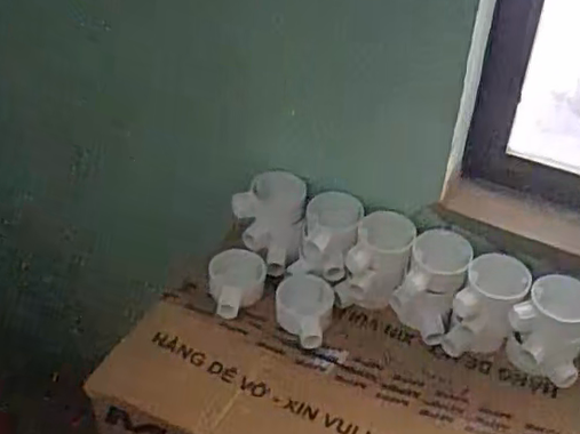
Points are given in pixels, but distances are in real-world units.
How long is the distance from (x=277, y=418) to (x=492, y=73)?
0.453 meters

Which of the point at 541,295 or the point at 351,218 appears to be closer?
the point at 541,295

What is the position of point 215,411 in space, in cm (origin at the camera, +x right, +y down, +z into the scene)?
(-7.4, 19.5, 69.6)

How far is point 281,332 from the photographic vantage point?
2.530ft

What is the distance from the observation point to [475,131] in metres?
0.832

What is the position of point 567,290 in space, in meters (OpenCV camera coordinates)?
(0.287, 0.076, 0.704)

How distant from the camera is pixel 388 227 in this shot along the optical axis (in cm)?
77.7

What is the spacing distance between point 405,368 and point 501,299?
130 millimetres

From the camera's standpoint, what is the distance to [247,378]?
731 mm

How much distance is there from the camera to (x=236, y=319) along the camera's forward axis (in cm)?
78.2

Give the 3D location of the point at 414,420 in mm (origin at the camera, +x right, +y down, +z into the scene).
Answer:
(126, 207, 697)

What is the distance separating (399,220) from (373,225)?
0.099 feet

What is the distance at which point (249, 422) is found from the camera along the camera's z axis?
687 mm

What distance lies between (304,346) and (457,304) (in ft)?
0.563

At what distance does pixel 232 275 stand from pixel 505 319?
309mm

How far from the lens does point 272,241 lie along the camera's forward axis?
0.814 meters

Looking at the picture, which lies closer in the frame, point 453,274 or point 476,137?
point 453,274

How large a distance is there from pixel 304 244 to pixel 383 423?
22.0 cm

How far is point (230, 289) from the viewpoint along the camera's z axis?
0.805 metres

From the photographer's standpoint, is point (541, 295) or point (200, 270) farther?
point (200, 270)

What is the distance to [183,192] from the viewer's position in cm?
83.6
